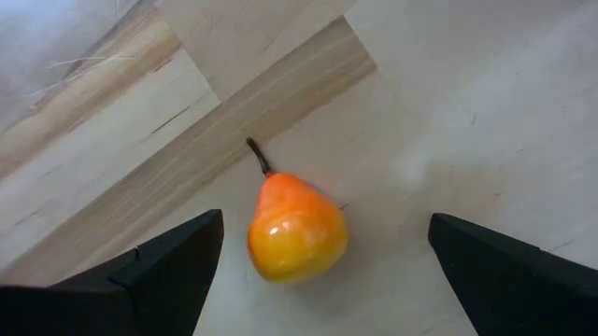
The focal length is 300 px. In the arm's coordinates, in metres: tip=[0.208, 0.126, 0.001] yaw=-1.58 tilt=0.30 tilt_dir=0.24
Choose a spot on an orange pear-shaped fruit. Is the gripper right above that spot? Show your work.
Orange pear-shaped fruit: pixel (297, 228)
Spot straight below the gripper: (329, 223)
Error right in the picture ~ -0.009 m
Error up in the picture ~ 0.004 m
Picture right, in the arm's axes = (cos(yaw), sin(yaw)) = (cos(-1.58), sin(-1.58)) = (-0.009, -1.000)
Picture up, in the arm's axes = (-sin(yaw), cos(yaw)) = (1.000, -0.009)
Move = error right * picture right + error up * picture up = -0.009 * (-0.009, -1.000) + 0.004 * (1.000, -0.009) = (0.004, 0.009) m
New position = tip + move = (0.208, 0.126) + (0.004, 0.009) = (0.212, 0.135) m
Distance to move = sqrt(0.004**2 + 0.009**2) = 0.010 m
Lined up (within 0.02 m)? 0.010 < 0.02, so yes
